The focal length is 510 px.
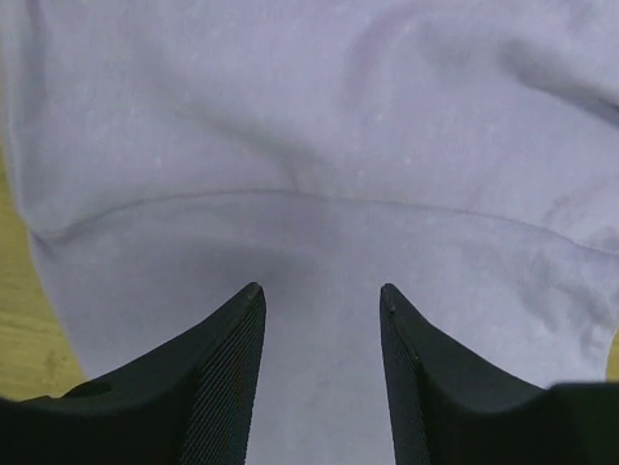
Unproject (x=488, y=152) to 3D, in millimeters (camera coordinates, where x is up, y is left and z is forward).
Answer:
(31, -69, 190)

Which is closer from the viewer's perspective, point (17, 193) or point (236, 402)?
point (236, 402)

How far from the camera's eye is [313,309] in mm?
190

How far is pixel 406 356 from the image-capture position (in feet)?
0.298

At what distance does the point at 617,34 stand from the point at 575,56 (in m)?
0.019

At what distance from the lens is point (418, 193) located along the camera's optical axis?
0.189 meters

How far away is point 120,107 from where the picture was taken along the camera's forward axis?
0.559 ft

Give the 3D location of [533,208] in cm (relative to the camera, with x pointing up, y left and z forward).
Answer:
(1.0, -8.9, 19.5)

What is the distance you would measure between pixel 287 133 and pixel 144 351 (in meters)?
0.093

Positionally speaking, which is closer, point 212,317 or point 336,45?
point 212,317

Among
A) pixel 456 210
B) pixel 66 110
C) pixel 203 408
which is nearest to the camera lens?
pixel 203 408

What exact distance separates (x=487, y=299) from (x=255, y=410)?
101mm

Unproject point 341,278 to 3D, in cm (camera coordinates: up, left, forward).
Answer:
(-1.7, -1.2, 19.0)

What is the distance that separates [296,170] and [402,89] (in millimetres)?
49

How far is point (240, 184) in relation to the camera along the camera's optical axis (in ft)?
0.589

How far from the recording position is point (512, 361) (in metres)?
0.204

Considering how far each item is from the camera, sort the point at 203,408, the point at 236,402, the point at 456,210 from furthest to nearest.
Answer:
1. the point at 456,210
2. the point at 236,402
3. the point at 203,408

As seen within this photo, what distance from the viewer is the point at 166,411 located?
6.7 centimetres

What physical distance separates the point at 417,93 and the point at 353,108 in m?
0.025

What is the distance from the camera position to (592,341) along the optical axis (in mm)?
206

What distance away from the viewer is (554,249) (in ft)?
0.651

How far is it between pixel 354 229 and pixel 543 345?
9.6cm

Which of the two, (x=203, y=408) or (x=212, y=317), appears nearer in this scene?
(x=203, y=408)
